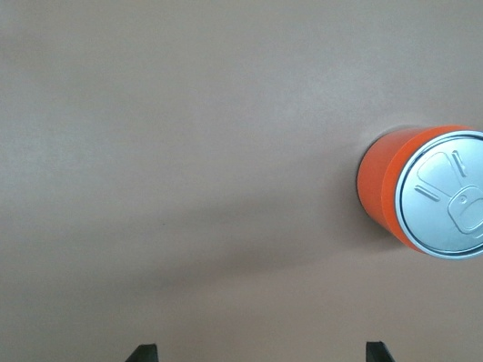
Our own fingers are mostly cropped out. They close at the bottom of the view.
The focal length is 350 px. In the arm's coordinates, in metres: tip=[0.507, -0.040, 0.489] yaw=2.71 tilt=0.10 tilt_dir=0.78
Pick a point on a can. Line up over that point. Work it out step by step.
Can: pixel (444, 186)
Going straight down, the gripper lands at: (286, 197)
Gap right in the image ≈ 0.200 m
Gap up in the image ≈ 0.040 m
Image right, in the arm's axes = (cos(yaw), sin(yaw)) = (cos(2.71), sin(2.71)) = (-0.908, 0.418)
Image up, in the arm's axes = (-sin(yaw), cos(yaw)) = (-0.418, -0.908)
Move = gap right × image right + gap up × image up = 0.200 × (-0.908, 0.418) + 0.040 × (-0.418, -0.908) = (-0.198, 0.047) m
New position = tip + move = (0.507, -0.040) + (-0.198, 0.047) = (0.309, 0.007) m
Length of the move = √((-0.198)² + 0.047²) = 0.204 m
Lined up before the move (within 0.02 m)? 0.204 ≥ 0.02, so no
